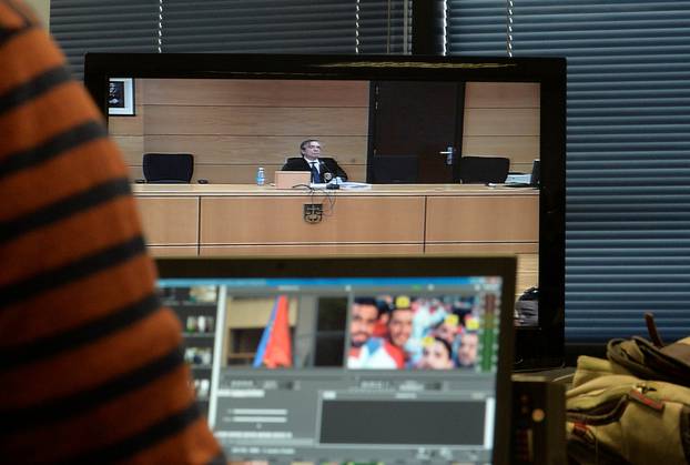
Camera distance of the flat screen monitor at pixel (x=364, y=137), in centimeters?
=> ~237.8 centimeters
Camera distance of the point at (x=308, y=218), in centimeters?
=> ~229.1 centimeters
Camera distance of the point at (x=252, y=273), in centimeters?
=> ~164.8 centimeters
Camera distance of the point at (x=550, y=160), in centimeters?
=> ~232.4 centimeters
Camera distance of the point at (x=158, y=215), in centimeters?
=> ~229.0 centimeters
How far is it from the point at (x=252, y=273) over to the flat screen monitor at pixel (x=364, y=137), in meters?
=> ~0.778 meters
